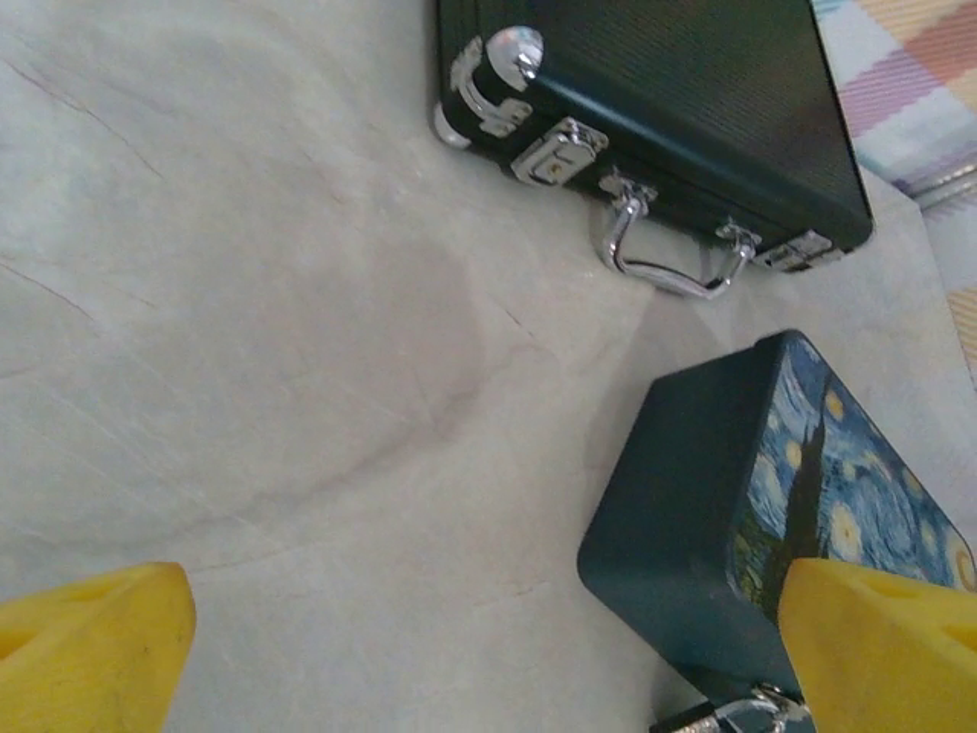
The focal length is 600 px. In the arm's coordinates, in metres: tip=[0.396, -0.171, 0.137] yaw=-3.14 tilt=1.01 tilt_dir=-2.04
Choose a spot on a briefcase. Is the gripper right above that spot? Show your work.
Briefcase: pixel (690, 113)
Going straight down, the gripper lands at: (260, 607)
Gap right in the picture ≈ 0.144 m
Gap up in the picture ≈ 0.214 m
Picture right, in the arm's axes = (cos(yaw), sin(yaw)) = (cos(-3.14), sin(-3.14)) = (-1.000, -0.002)
Picture up, in the arm's axes = (-sin(yaw), cos(yaw)) = (0.002, -1.000)
Move = gap right × picture right + gap up × picture up = 0.144 × (-1.000, -0.002) + 0.214 × (0.002, -1.000) = (-0.144, -0.214) m
Target = tip + move = (0.396, -0.171) + (-0.144, -0.214) = (0.252, -0.385) m
Distance to move = √((-0.144)² + (-0.214)²) = 0.258 m
Lined up (within 0.02 m)? 0.258 ≥ 0.02, so no
